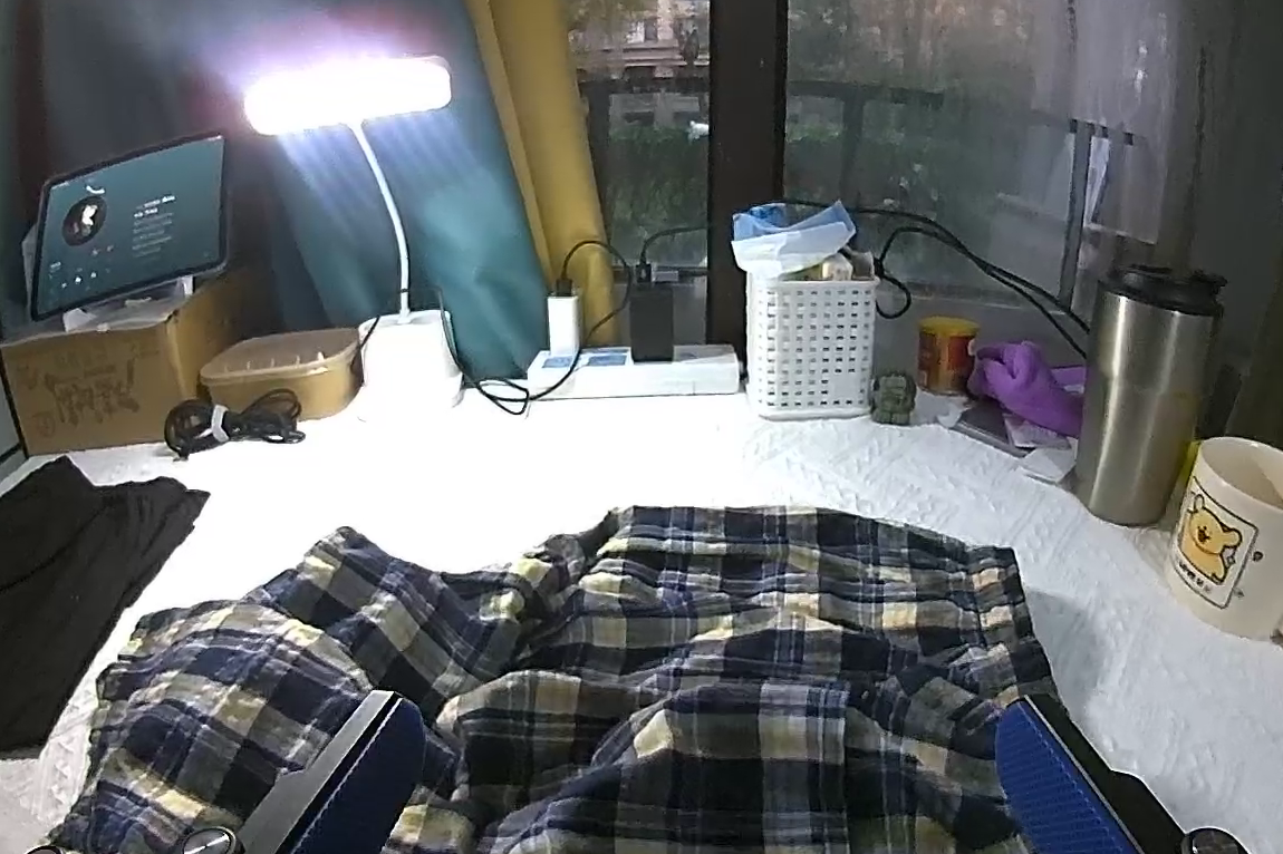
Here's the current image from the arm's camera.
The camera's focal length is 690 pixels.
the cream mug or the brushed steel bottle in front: the cream mug
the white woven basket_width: 9.8 cm
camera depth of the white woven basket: 51.2 cm
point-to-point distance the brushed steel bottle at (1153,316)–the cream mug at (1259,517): 13.4 cm
